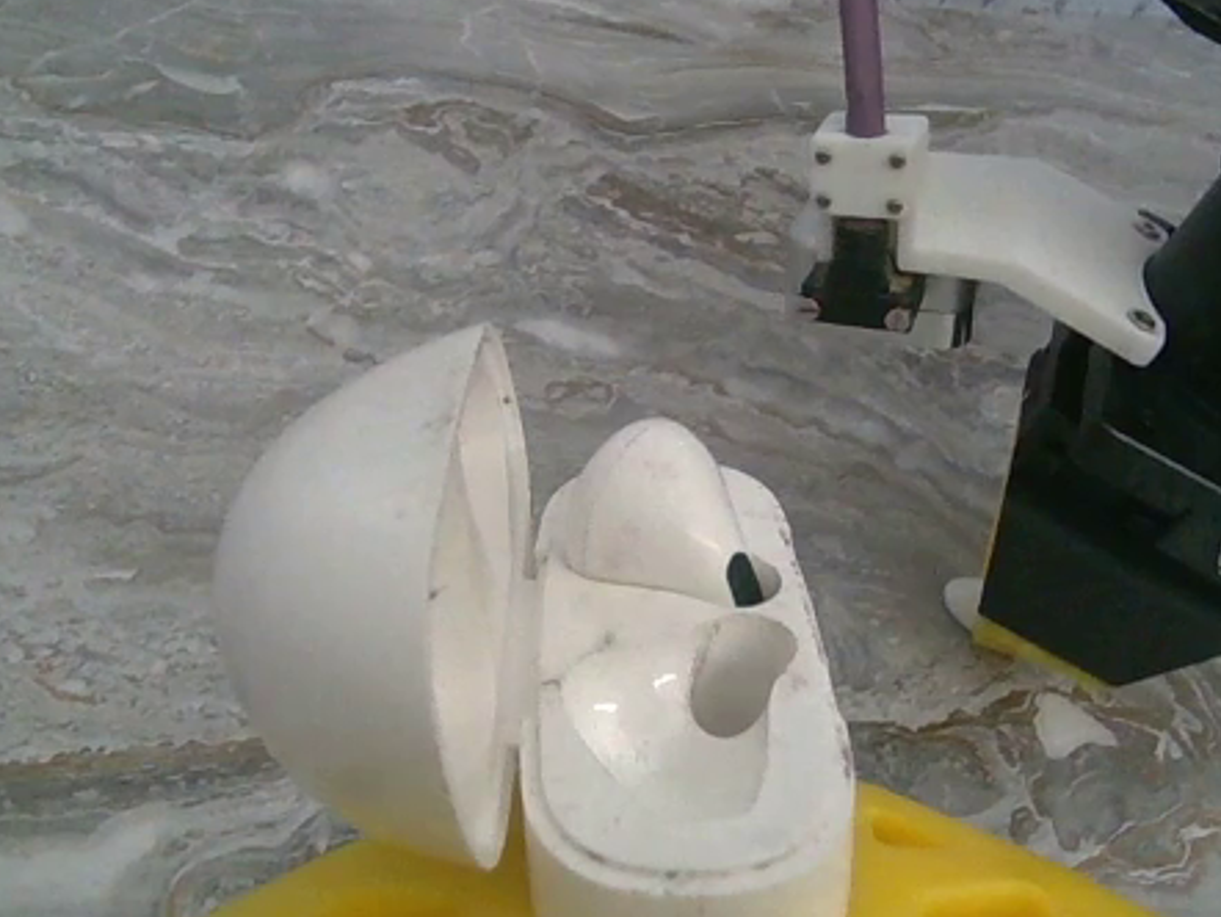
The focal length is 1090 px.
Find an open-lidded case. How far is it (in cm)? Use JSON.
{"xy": [617, 675], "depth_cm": 7.2}
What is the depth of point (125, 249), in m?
0.323
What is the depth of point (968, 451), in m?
0.340
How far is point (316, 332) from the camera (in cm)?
31.6
